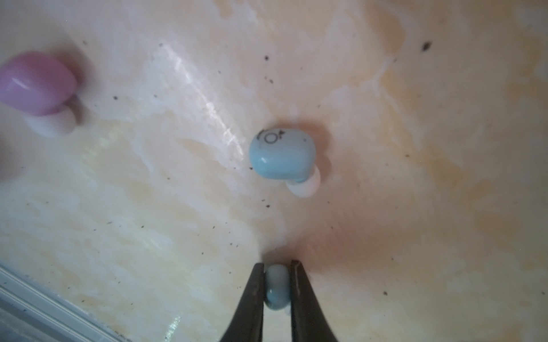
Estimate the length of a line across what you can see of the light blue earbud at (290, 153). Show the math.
Physical span: about 1.6 cm
Endpoints: (277, 179), (302, 131)
Apparent span = sqrt((302 - 277)^2 + (179 - 131)^2) = 54 px
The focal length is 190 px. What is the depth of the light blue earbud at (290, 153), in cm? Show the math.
Depth = focal length * physical span / apparent span = 190 * 1.6 / 54 = 5.6 cm
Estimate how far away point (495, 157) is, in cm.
6.5
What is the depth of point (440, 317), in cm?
10.4
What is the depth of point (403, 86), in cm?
5.9
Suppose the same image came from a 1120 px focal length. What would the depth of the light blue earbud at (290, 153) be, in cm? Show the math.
Depth = focal length * physical span / apparent span = 1120 * 1.6 / 54 = 33.2 cm
